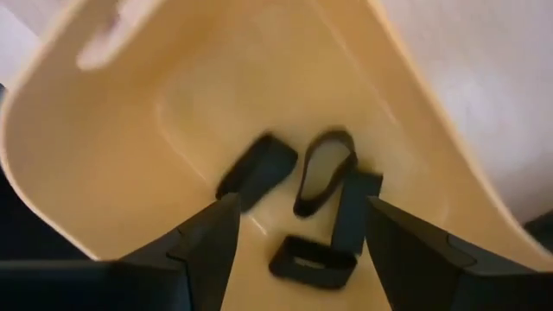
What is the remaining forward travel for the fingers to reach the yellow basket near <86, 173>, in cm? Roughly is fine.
2 cm
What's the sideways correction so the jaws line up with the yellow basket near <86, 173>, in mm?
96 mm left
